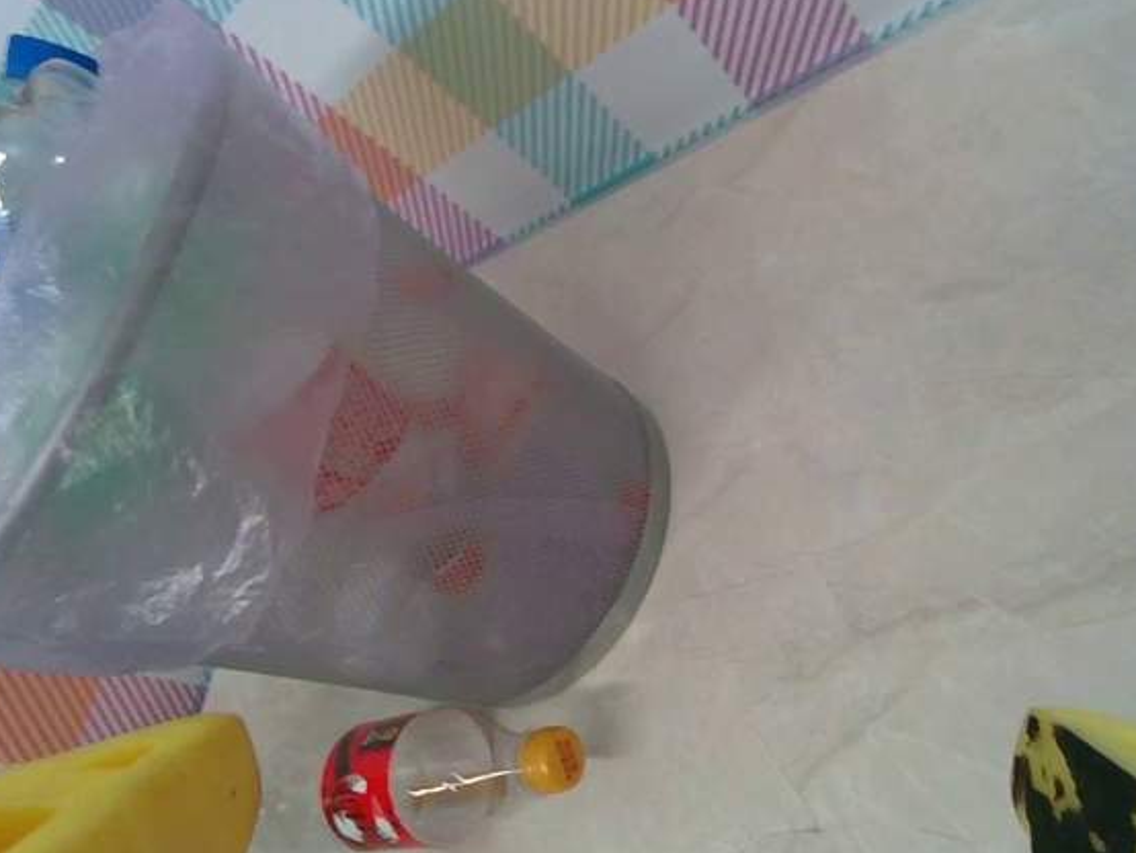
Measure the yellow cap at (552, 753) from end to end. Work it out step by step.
True span ≈ 2.9 cm
Edge pixels: (552, 726), (552, 792)
Span in pixels = 792 - 726 = 66 px
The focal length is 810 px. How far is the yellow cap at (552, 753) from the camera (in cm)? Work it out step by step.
Depth = focal length * true span / span in pixels = 810 * 2.9 / 66 = 35.6 cm
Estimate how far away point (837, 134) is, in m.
0.472
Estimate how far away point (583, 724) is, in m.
0.426
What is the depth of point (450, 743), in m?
0.418
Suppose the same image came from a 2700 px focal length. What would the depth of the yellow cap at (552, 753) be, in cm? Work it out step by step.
Depth = focal length * true span / span in pixels = 2700 * 2.9 / 66 = 118.6 cm
